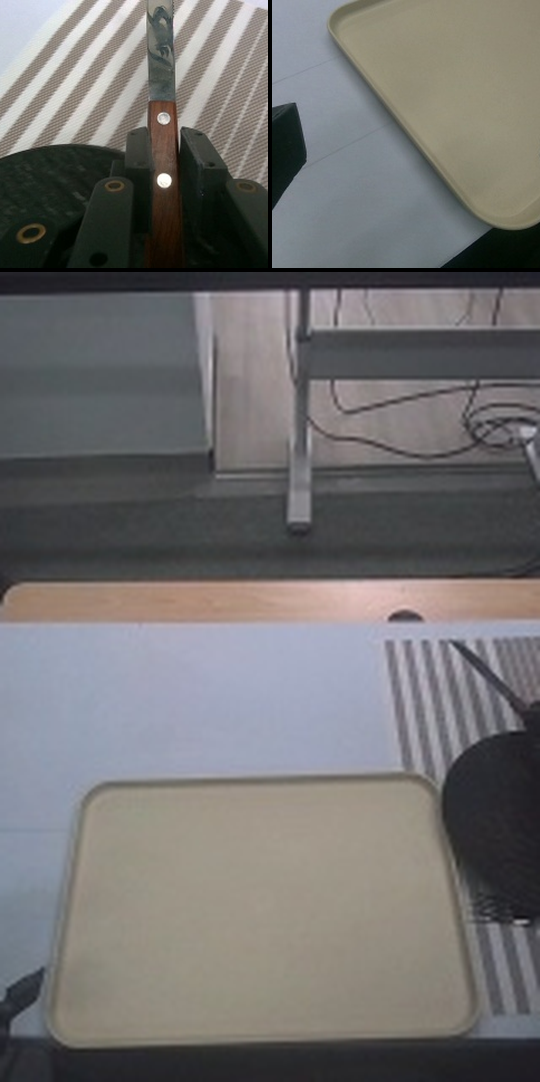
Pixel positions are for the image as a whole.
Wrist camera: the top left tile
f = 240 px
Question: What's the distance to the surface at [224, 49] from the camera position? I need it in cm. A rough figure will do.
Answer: 18

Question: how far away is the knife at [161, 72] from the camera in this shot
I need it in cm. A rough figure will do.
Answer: 11

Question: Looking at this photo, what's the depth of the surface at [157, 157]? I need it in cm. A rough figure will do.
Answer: 9

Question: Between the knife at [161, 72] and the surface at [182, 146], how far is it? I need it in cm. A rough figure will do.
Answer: 4

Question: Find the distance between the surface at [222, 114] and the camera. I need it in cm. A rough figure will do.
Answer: 16

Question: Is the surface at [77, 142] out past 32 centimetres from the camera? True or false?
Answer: False.

